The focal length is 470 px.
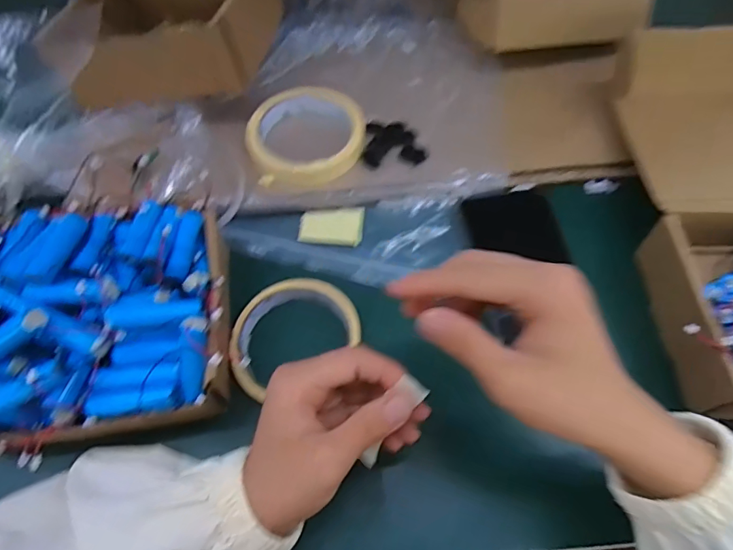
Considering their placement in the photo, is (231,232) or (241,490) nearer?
(241,490)

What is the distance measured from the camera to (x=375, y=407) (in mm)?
244

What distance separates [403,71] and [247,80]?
0.474 ft

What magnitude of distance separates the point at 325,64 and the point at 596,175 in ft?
0.889

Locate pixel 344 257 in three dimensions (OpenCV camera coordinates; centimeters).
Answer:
(-1.7, -1.3, 37.9)

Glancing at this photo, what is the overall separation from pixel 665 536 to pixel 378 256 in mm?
252

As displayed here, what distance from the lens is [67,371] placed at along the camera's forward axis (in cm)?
26.6

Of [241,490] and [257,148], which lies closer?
[241,490]

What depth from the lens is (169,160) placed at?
0.389 m

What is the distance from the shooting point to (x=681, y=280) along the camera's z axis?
31.3 centimetres

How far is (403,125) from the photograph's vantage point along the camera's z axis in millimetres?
420

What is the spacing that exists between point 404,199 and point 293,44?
0.631 feet

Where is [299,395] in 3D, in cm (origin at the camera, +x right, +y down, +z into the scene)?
(-3.4, 6.1, 23.8)

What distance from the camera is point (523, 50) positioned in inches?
16.94

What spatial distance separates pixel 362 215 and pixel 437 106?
12.7 cm

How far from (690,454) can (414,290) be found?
14.3 cm

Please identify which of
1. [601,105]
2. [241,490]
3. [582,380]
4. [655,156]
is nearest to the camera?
[582,380]

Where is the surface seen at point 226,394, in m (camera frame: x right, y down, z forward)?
(-0.095, 0.081, 0.320)

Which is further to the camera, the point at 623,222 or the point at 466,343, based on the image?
the point at 623,222

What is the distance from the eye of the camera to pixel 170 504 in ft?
0.783

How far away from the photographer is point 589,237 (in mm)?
406

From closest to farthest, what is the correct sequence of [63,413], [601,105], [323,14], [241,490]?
[241,490], [63,413], [601,105], [323,14]

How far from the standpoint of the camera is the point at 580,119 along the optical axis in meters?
0.421
